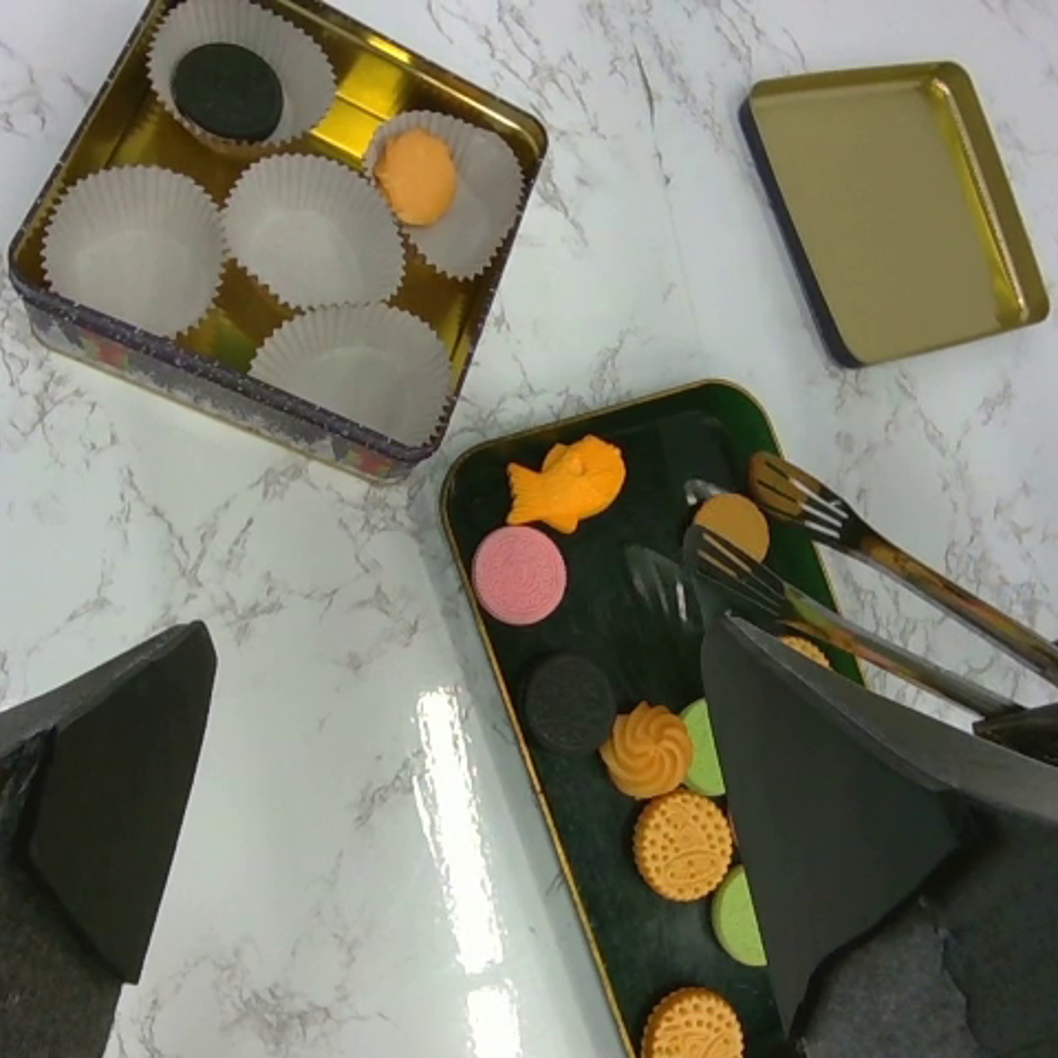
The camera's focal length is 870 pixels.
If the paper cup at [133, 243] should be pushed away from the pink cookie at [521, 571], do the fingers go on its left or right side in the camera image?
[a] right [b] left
[a]
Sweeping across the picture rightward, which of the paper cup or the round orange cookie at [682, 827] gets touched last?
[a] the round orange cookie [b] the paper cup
[a]
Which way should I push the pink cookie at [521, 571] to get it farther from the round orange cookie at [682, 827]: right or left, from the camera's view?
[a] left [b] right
[a]
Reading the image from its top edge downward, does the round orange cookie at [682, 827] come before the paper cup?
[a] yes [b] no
[b]
